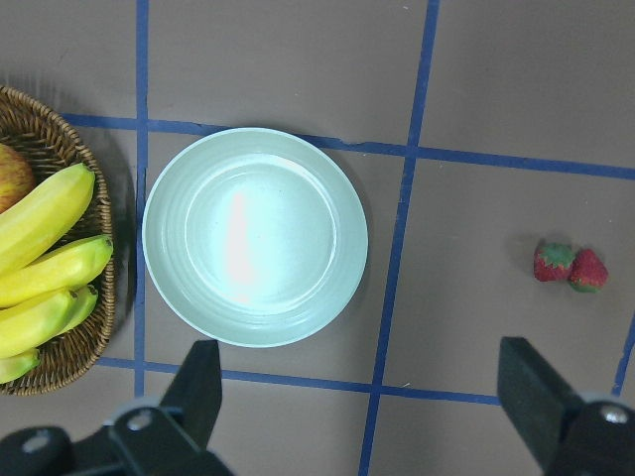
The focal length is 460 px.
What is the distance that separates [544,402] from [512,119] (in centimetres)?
33.8

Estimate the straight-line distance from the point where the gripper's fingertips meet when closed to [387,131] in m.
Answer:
0.281

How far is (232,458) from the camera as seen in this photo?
1.615 feet

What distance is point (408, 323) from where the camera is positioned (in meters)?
0.450

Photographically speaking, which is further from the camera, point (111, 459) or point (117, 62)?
point (117, 62)

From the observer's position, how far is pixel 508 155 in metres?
0.408

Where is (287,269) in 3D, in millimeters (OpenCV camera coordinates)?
(-35, 30, 430)

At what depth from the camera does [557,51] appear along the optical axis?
1.264 feet

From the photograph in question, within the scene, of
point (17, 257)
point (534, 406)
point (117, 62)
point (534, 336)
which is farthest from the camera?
point (534, 336)

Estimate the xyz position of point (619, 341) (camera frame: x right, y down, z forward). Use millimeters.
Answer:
(288, 103, 452)

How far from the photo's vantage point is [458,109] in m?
0.399

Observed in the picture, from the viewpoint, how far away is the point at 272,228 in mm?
422

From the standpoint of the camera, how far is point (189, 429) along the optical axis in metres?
0.111

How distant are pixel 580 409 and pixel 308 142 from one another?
0.335 meters

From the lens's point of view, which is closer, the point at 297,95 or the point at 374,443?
the point at 297,95

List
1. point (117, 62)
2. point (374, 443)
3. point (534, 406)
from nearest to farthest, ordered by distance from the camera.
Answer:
1. point (534, 406)
2. point (117, 62)
3. point (374, 443)

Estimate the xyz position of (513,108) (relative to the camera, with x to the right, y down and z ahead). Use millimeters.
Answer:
(161, -110, 398)

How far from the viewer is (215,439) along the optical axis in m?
0.487

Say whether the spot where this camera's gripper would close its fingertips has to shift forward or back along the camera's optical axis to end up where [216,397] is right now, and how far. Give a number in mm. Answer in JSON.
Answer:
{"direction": "back", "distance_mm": 20}

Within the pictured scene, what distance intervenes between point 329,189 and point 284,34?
135mm

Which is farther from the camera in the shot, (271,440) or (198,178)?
(271,440)

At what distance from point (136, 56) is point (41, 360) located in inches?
11.72

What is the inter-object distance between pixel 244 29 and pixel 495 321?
351mm

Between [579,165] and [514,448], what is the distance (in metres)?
0.296

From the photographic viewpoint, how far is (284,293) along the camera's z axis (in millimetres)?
435

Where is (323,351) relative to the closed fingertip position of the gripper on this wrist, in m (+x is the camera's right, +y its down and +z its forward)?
(-0.013, 0.075, 0.300)

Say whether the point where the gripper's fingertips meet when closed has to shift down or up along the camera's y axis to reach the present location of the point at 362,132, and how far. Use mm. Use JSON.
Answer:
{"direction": "up", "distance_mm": 130}
